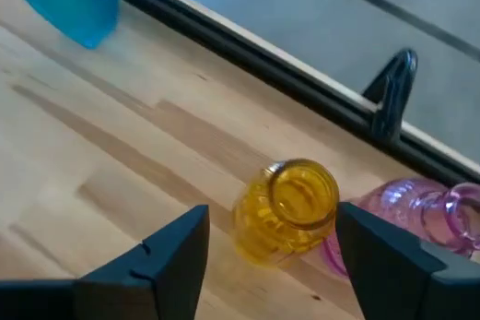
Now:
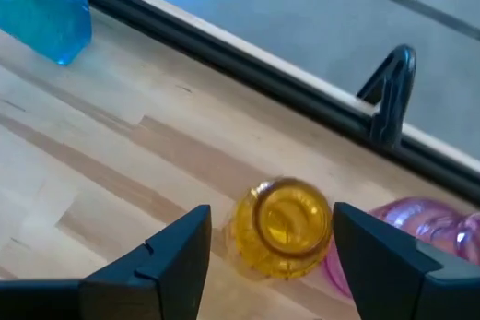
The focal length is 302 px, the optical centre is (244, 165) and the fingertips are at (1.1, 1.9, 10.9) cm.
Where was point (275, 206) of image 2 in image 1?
[287, 183]
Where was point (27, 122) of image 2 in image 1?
[51, 97]
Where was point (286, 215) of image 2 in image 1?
[297, 191]
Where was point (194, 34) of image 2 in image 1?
[215, 28]
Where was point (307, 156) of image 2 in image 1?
[312, 145]
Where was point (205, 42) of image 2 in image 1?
[225, 36]
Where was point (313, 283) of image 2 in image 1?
[312, 262]
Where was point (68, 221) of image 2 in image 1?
[86, 192]
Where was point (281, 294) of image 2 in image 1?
[282, 270]
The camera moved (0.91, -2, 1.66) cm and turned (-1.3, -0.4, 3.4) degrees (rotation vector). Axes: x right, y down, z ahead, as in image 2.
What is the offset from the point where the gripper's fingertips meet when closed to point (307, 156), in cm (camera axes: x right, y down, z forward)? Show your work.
Match in image 1: (312, 145)
Lens distortion: small
Corrected for the turn = (312, 145) rotated by (1.3, 0.4, -3.4) degrees = (313, 134)
Disparity in y = 134 - 156 = -22 px
Pixels from centre = 134 - 165 = -31 px
Depth = (focal length * move down - pixels from centre * move ahead) / disparity = (302 * (-2) - (-31) * 1.66) / (-22) = (-604 - (-51.46)) / (-22) = -552.54 / (-22) = 25.1 cm
Right of the camera = (x - centre x) * depth / focal length = (307 - 244) * 25.1 / 302 = 5.2 cm
Down from the camera = (y - centre y) * depth / focal length = (156 - 165) * 25.1 / 302 = -0.7 cm
From the fingertips = (right, down, depth) - fingertips = (5.2, -0.7, 25.1) - (1.1, 1.9, 10.9) = (4.1, -2.6, 14.2) cm
Between the fingers? no
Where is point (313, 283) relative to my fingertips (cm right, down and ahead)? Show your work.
Match in image 1: (312, 262)
Lens distortion: small
Corrected for the turn = (312, 262) rotated by (1.3, 0.4, -3.4) degrees = (319, 250)
Disparity in y = 250 - 283 = -33 px
Pixels from centre = 250 - 165 = 85 px
Depth = (focal length * move down - pixels from centre * move ahead) / disparity = (302 * (-2) - 85 * 1.66) / (-33) = (-604 - 141.1) / (-33) = -745.1 / (-33) = 22.6 cm
Right of the camera = (x - centre x) * depth / focal length = (313 - 244) * 22.6 / 302 = 5.2 cm
Down from the camera = (y - centre y) * depth / focal length = (283 - 165) * 22.6 / 302 = 8.8 cm
From the fingertips = (right, down, depth) - fingertips = (5.2, 8.8, 22.6) - (1.1, 1.9, 10.9) = (4.1, 6.9, 11.7) cm
Between the fingers? no
